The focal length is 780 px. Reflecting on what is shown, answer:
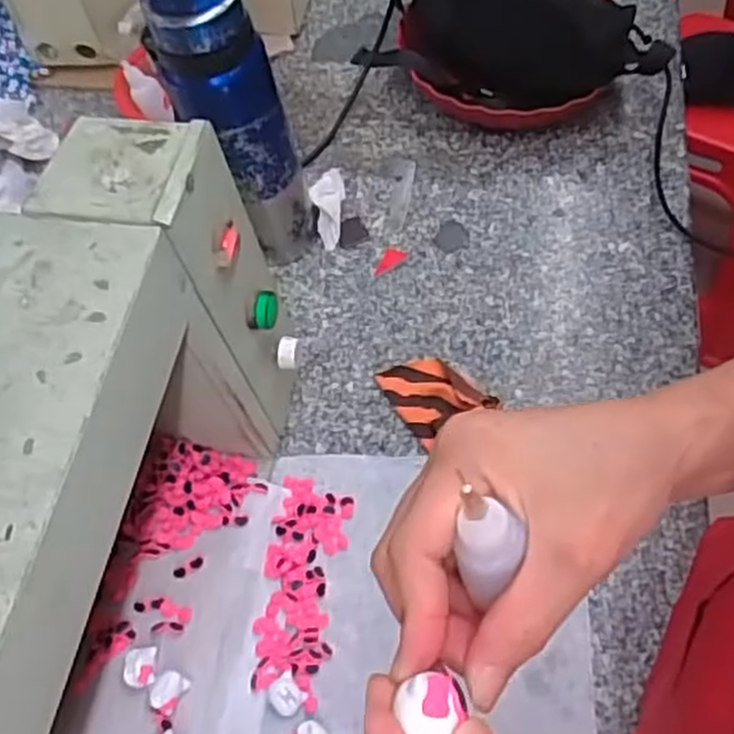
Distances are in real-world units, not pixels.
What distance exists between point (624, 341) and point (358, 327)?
243mm

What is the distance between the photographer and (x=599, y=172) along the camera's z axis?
0.783m

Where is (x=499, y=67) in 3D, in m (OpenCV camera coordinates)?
(0.139, -0.312, 0.797)

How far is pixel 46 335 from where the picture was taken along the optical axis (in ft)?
1.325

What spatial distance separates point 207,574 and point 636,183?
1.789 ft

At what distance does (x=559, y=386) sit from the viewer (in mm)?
673

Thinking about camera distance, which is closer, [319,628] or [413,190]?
[319,628]

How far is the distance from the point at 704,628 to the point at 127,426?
31.4 cm

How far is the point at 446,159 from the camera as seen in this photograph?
2.685ft

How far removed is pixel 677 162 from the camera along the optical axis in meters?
0.775

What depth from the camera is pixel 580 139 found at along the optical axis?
2.648 ft

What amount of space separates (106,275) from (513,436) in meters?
0.256

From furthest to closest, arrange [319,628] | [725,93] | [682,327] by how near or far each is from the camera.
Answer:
[725,93]
[682,327]
[319,628]

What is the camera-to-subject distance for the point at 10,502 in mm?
362

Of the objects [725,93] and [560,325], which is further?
[725,93]

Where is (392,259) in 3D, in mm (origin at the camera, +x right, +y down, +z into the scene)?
(27, -105, 759)

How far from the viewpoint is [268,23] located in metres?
0.929

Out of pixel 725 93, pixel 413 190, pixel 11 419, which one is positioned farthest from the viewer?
pixel 725 93

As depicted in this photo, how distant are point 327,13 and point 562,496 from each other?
2.818ft

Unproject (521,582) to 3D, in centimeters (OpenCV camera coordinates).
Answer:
(4.8, 6.6, 23.9)

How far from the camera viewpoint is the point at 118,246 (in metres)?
0.426

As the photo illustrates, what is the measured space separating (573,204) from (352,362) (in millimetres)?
277
